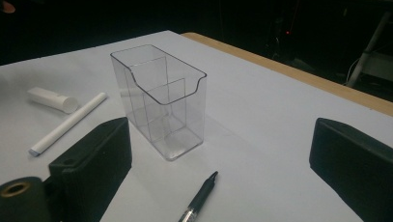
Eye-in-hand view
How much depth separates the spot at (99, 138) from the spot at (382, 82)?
About 144.5 cm
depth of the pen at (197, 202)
About 20.9 cm
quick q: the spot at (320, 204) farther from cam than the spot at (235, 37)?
No
